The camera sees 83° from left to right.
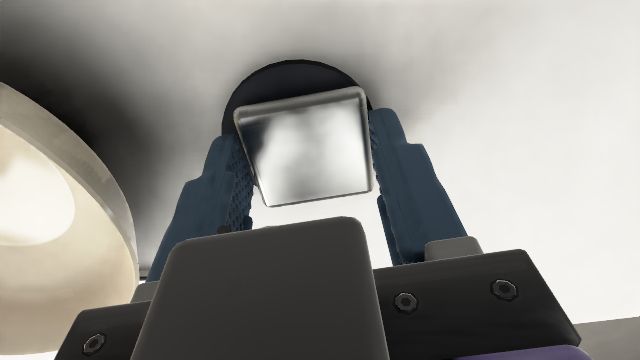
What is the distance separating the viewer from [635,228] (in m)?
0.219

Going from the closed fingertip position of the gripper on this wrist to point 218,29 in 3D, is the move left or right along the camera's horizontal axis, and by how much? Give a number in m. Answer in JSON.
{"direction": "left", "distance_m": 0.033}

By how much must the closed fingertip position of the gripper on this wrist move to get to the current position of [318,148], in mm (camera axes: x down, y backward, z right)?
(0, 2, 5)

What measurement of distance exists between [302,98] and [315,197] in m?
0.050

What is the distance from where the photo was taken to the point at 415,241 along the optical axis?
0.091m

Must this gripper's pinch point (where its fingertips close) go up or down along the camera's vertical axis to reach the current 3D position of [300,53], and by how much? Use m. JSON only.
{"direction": "up", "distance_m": 0.037}

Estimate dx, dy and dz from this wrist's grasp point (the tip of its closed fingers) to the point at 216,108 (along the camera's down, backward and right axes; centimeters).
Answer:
(-1.8, -0.1, -4.0)

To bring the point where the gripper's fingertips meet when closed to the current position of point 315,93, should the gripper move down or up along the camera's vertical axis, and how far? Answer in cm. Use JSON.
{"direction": "up", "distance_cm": 2.1}

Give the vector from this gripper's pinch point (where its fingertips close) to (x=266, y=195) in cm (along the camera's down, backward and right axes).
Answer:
(2.1, -1.3, -2.0)

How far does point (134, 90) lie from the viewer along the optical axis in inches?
5.97

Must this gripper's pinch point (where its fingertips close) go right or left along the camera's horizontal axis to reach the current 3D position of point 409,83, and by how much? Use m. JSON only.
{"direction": "right", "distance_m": 0.044}

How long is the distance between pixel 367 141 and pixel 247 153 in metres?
0.052

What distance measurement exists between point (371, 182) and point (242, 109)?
0.220 feet

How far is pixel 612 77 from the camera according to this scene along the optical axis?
15.7 cm

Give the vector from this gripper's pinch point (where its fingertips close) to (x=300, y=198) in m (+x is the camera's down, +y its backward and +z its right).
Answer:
(0.022, -0.015, -0.004)

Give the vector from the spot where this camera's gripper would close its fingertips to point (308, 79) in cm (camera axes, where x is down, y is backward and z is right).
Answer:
(-2.7, 1.2, 0.1)

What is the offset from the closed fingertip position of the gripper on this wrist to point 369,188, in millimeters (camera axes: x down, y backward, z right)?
(17, -13, 29)

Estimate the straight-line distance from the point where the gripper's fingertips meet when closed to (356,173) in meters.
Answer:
0.025

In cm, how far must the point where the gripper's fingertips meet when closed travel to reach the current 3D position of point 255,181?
3.5

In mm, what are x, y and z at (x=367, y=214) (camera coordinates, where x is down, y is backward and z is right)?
(19, -202, 26)
